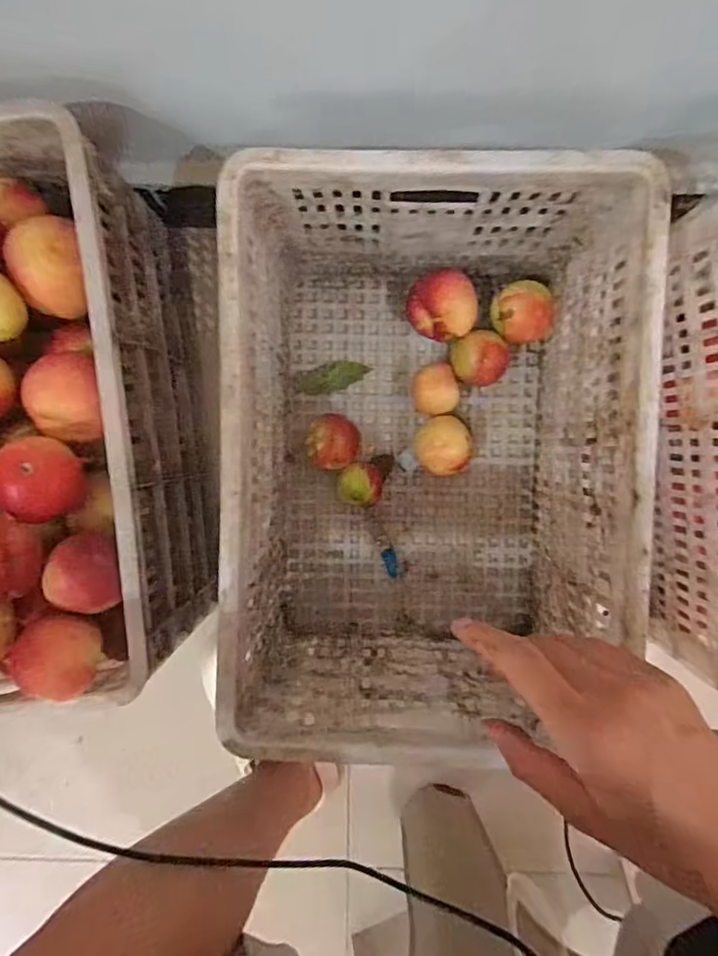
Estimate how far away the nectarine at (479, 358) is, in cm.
64.0
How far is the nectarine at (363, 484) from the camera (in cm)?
65.9
